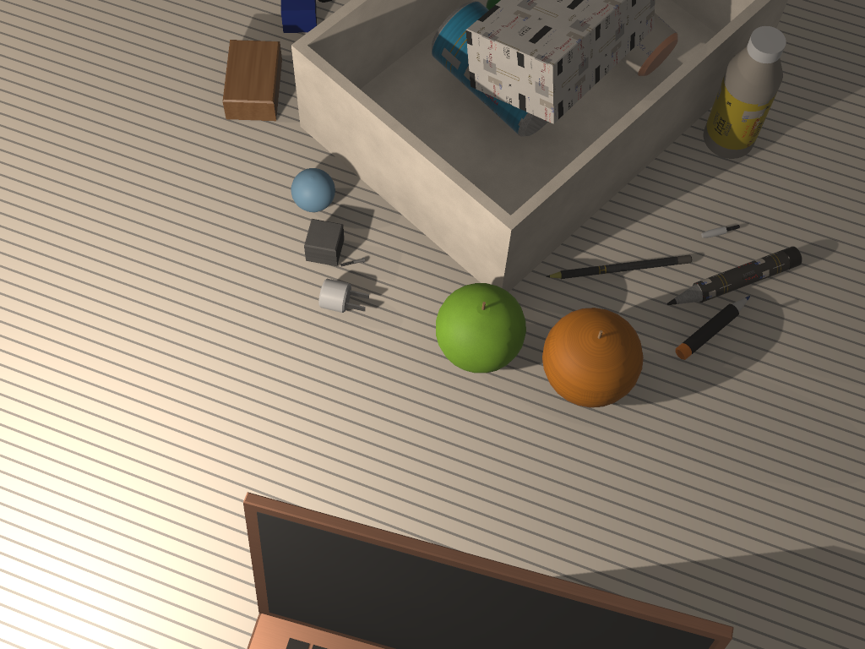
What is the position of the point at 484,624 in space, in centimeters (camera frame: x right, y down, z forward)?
(3.6, 20.8, 88.1)

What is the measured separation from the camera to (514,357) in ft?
3.492

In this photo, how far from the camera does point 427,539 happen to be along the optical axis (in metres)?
1.027

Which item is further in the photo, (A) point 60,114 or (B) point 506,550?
(A) point 60,114

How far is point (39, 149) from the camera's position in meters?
1.184

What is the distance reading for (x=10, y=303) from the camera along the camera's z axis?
1.112m

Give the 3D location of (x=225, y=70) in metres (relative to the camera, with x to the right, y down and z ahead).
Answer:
(-0.201, -0.246, 1.231)

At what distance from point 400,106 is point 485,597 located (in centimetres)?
54.2

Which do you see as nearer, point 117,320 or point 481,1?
point 117,320

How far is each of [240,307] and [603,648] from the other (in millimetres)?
450

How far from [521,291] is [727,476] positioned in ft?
0.786

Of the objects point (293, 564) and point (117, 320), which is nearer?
point (293, 564)

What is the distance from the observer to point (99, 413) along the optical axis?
1.068m

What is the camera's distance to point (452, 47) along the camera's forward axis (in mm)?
1160

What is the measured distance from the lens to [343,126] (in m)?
1.129

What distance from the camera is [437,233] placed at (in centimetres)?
113.3

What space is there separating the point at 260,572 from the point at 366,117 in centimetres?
39.7
